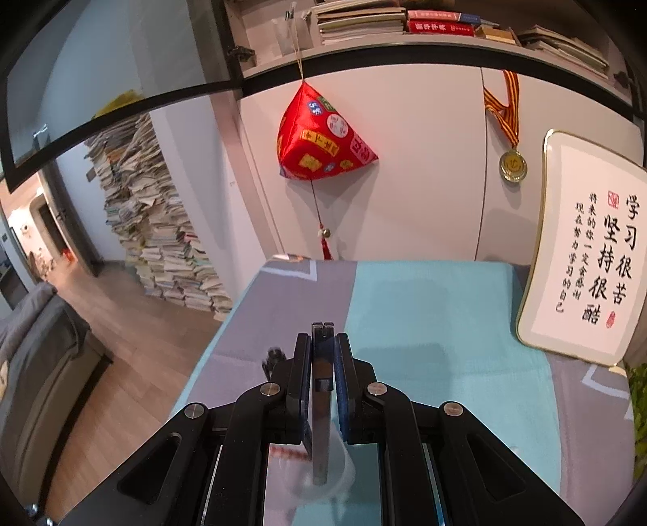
**Work out whether the dark metal strip at x=322, y=364 or the cup at x=347, y=474 is the more distant one.**
the cup

**For this image, determine the depth of the point at x=120, y=350. Round it.**
105 centimetres

**What's the z-distance of the point at x=356, y=203 from the camera? Round it.**
54 centimetres

**Between the point at x=373, y=249 and the point at x=131, y=182, which is at greater depth?**
the point at x=131, y=182

**Depth reading at the point at x=348, y=262? Round it.**
39 centimetres

**Between the point at x=260, y=281 and the point at x=225, y=143, which is at greater depth?**
the point at x=225, y=143

**What's the spatial distance between the cup at x=347, y=474 and the dark metal strip at x=322, y=364? Round it.**
13 centimetres

